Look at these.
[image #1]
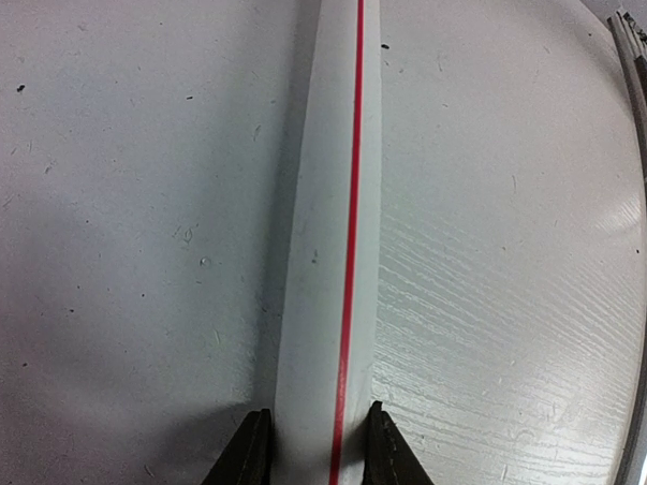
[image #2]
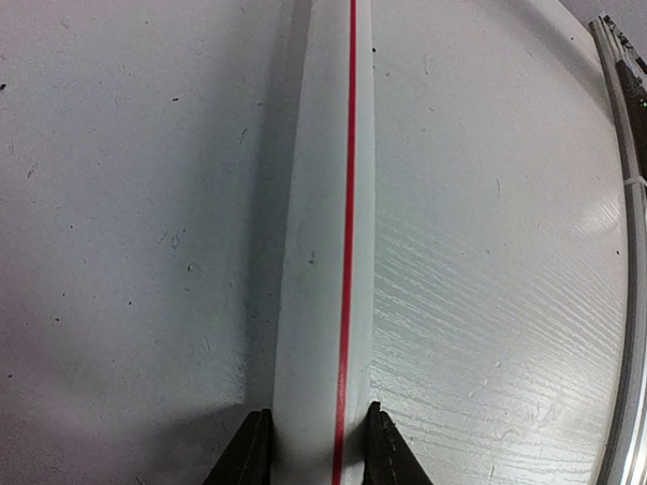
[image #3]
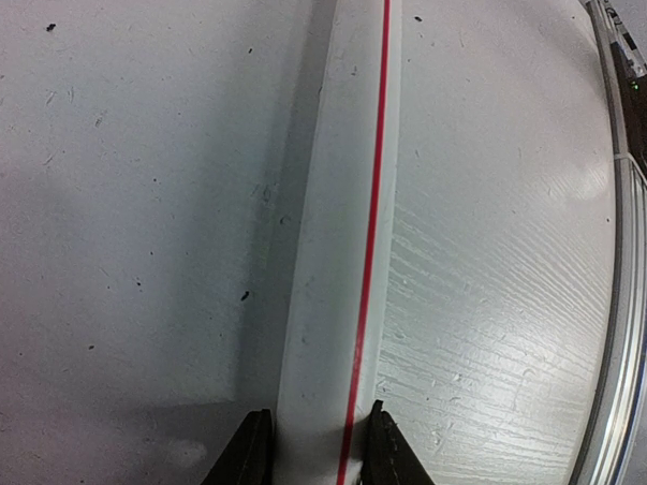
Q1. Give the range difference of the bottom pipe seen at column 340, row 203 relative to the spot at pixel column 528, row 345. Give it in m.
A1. roughly -0.05 metres

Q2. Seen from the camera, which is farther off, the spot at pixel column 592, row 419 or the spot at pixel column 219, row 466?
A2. the spot at pixel column 592, row 419

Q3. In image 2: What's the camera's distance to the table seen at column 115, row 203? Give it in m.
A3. roughly 0.09 metres

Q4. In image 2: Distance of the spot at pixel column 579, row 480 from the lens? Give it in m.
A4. roughly 0.14 metres

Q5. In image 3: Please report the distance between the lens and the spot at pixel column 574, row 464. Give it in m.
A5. roughly 0.18 metres

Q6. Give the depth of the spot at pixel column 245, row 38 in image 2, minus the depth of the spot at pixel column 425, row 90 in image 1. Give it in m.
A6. -0.02 metres

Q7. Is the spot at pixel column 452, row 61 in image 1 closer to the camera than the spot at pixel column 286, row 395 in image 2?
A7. no

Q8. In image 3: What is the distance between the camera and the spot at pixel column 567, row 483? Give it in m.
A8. roughly 0.17 metres

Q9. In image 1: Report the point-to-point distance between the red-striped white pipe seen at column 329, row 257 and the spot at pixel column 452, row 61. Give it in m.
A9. roughly 0.12 metres

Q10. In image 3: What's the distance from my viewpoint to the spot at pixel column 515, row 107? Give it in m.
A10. roughly 0.18 metres

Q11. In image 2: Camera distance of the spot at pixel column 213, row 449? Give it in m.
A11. roughly 0.09 metres

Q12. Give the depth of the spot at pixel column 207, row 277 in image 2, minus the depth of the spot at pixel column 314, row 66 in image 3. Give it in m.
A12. -0.02 metres

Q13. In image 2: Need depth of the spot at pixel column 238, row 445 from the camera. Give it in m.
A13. roughly 0.07 metres

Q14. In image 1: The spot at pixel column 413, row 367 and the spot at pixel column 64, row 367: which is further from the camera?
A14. the spot at pixel column 413, row 367

